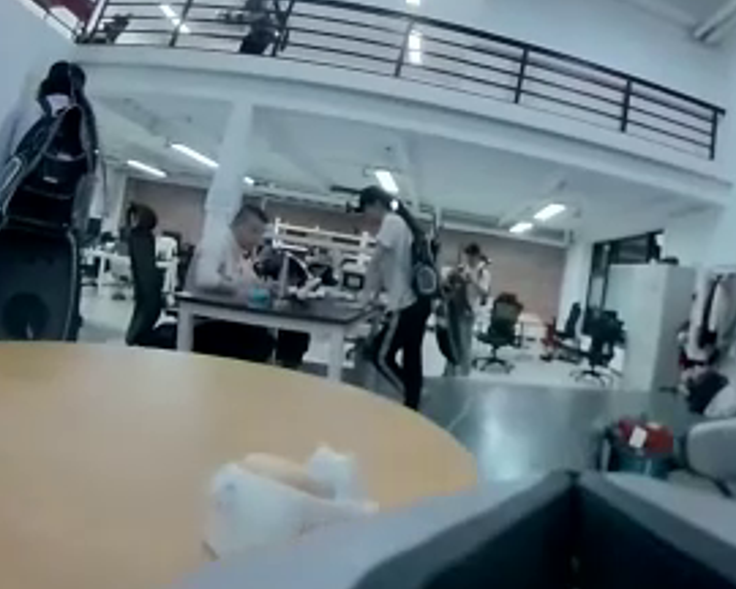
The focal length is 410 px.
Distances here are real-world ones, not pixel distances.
point-to-point distance the spot at pixel [453, 64]–the spot at pixel [478, 222]	2.65 metres
distance camera to the spot at pixel [470, 107]	3.43 metres
the spot at pixel [492, 402] distance from lens	3.42 metres
